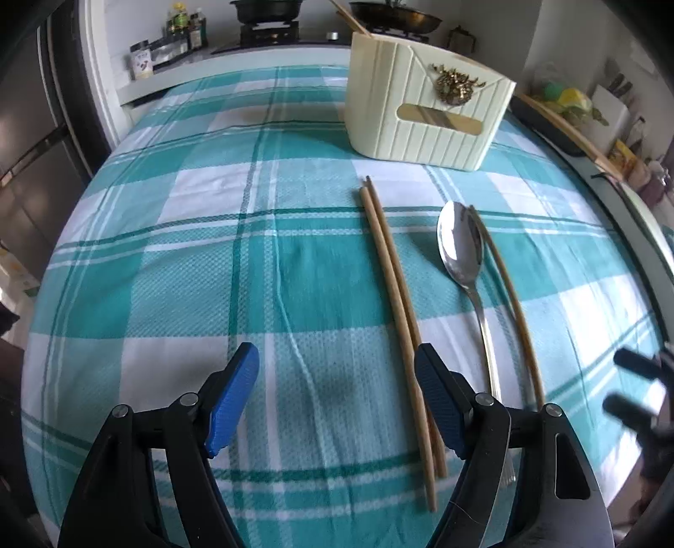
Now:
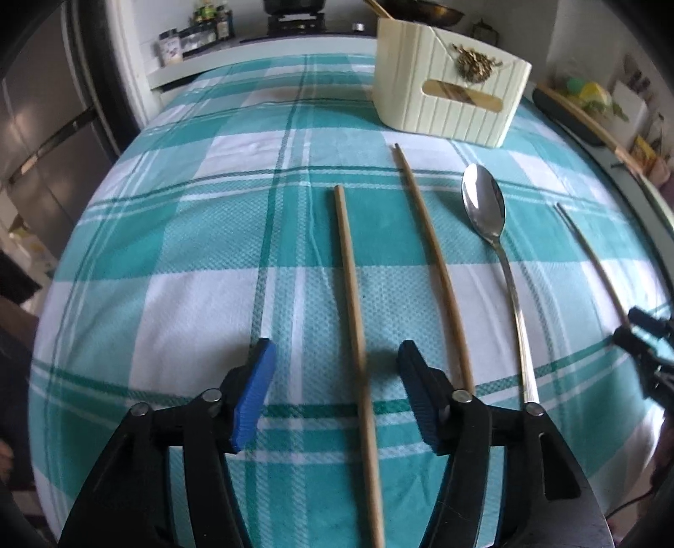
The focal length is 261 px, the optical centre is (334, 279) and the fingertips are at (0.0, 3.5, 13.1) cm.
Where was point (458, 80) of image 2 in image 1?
[436, 103]
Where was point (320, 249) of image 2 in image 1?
[288, 312]
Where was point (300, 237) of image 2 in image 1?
[267, 299]
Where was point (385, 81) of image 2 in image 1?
[358, 104]
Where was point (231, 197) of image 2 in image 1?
[195, 250]
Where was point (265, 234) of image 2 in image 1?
[232, 296]
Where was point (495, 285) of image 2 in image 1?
[468, 336]
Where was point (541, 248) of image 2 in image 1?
[519, 285]
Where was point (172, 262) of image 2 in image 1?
[142, 325]
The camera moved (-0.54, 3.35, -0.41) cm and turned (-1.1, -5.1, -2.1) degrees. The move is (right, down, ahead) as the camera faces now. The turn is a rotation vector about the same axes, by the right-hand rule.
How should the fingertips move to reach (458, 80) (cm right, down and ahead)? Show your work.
In image 1: (436, 103)
Lens distortion: too large to triangulate
Depth by eye ≈ 17.7 cm
Right of the camera ≈ 12.1 cm
Down from the camera ≈ -19.4 cm
Offset = (right, down, depth) − fingertips = (12.1, -19.4, 17.7) − (0.0, 3.5, 13.1) = (12.1, -22.9, 4.6) cm
Would the fingertips close on that exact spot? no
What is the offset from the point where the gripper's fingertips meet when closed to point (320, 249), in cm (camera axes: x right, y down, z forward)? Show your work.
In image 1: (288, 312)
Lens distortion: small
With the camera's turn undone = (288, 312) rotated by (1.1, 5.1, 2.1) degrees = (311, 305)
Parallax in y = 305 − 249 = 56 px
Pixels from centre = 305 − 279 = 26 px
Depth = (focal length × move down − pixels from centre × move ahead) / parallax = (261 × 3.35 − 26 × (-0.41)) / 56 = (874.35 − (-10.66)) / 56 = 885.01 / 56 = 15.8 cm
Right of the camera = (x − centre x) × depth / focal length = (320 − 334) × 15.8 / 261 = -0.8 cm
Down from the camera = (y − centre y) × depth / focal length = (249 − 279) × 15.8 / 261 = -1.8 cm
Offset = (right, down, depth) − fingertips = (-0.8, -1.8, 15.8) − (0.0, 3.5, 13.1) = (-0.8, -5.3, 2.7) cm
Would the fingertips close on that exact spot? no
